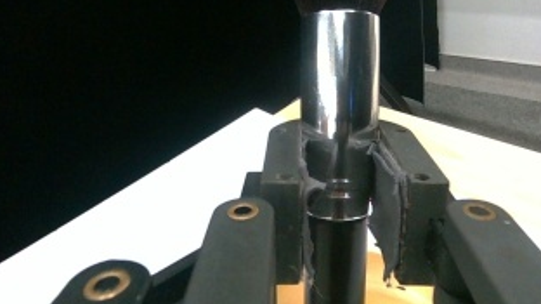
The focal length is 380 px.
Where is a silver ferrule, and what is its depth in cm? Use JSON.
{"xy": [340, 32], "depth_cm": 8.9}
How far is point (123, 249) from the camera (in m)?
0.315
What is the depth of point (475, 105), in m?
1.491
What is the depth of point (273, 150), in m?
0.090
